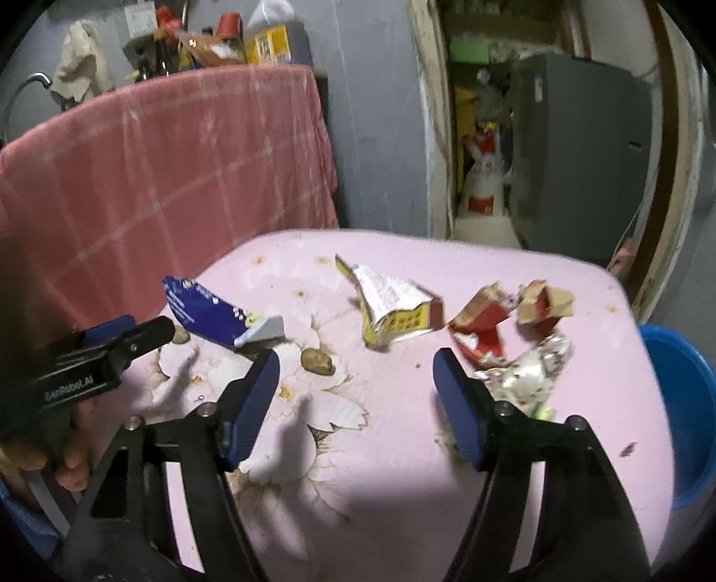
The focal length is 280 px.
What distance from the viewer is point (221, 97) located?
10.41 inches

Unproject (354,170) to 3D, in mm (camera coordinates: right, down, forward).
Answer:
(4, -268, 612)

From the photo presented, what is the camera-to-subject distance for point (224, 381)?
0.530 ft

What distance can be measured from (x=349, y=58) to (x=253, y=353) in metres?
0.592

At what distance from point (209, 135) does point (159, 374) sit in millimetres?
275

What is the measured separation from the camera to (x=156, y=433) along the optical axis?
6.1 cm

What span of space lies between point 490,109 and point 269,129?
52.88 inches

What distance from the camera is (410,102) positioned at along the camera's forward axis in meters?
0.472

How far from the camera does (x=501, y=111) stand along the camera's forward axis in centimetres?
108.5

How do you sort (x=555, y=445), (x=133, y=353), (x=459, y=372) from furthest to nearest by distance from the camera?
(x=133, y=353) → (x=459, y=372) → (x=555, y=445)

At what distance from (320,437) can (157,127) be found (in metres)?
0.320

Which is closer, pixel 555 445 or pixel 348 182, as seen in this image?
pixel 555 445

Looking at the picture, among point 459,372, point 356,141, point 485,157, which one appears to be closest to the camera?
point 459,372

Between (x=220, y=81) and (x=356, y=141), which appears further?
(x=356, y=141)

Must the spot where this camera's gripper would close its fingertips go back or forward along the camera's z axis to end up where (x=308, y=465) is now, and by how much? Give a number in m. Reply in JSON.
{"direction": "back", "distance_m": 0.018}

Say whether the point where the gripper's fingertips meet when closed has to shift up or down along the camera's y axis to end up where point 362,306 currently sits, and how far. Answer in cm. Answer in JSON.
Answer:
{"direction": "up", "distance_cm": 2.2}

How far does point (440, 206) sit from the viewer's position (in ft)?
1.984

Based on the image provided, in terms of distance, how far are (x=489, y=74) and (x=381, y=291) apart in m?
1.518

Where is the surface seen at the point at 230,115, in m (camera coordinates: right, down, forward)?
(-0.162, -0.224, 0.288)

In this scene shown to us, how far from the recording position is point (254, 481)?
106mm

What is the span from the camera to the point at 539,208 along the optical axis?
2.643ft

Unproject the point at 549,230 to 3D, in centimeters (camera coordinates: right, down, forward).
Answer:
(74.0, -20.0, 82.5)

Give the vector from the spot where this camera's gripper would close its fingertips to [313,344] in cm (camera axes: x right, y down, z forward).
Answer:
(-2.9, 0.6, 6.2)

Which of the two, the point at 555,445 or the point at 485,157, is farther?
the point at 485,157

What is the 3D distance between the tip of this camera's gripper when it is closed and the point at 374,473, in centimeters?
5.7

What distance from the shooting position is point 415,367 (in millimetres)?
162
